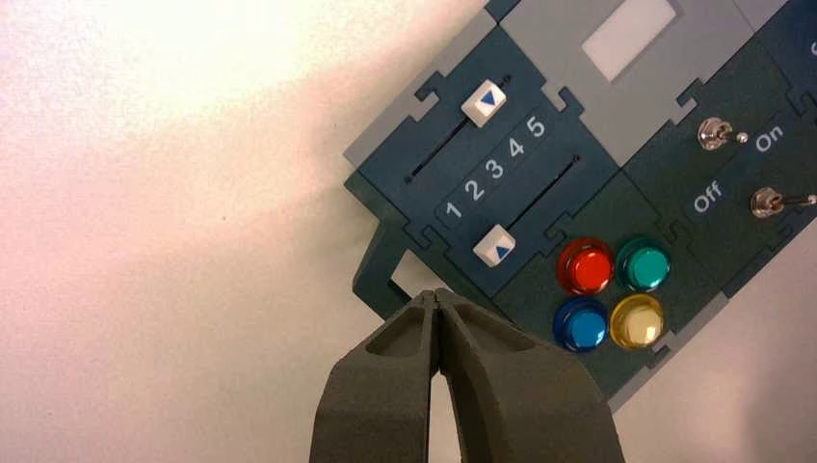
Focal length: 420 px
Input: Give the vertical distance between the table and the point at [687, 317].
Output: 86 mm
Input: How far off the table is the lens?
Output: 297 mm
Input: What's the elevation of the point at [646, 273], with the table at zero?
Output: 95 mm
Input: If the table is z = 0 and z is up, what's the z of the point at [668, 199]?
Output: 86 mm
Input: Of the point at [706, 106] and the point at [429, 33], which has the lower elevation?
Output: the point at [429, 33]
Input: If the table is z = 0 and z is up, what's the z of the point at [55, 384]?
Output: 0 mm
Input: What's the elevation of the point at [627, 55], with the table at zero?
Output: 85 mm
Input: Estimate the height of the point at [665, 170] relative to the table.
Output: 86 mm
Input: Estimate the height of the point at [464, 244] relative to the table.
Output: 86 mm
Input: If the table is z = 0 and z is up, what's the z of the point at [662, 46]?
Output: 85 mm
